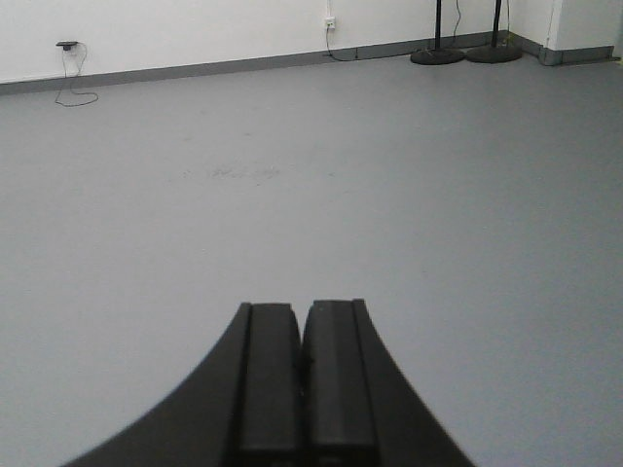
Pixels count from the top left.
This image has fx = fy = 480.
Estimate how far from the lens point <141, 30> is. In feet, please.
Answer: 12.2 feet
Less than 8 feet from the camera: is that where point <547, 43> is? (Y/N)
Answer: N
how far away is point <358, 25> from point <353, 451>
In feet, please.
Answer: 13.2 feet
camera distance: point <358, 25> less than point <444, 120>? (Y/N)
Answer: N
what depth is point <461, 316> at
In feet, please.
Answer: 4.3 feet
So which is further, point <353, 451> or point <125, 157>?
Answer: Point <125, 157>
